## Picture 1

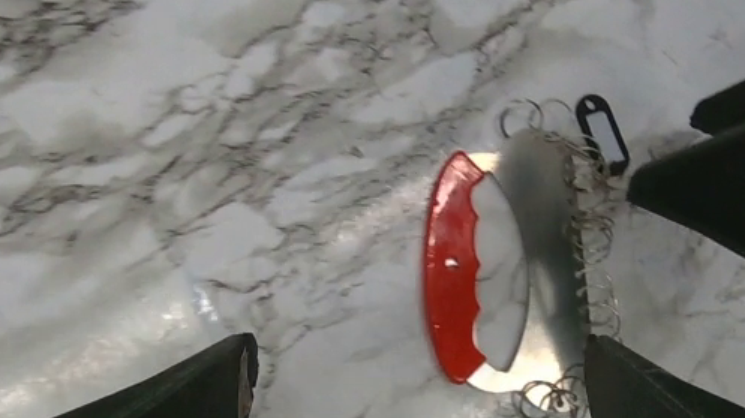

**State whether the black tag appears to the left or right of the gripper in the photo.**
Right

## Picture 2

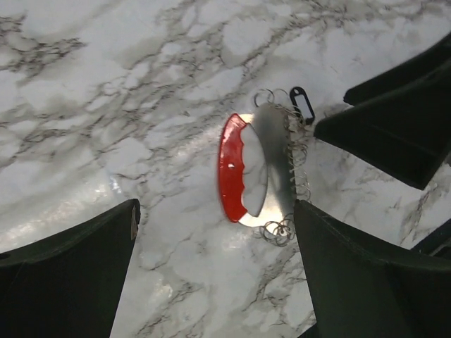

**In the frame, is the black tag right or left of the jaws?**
Right

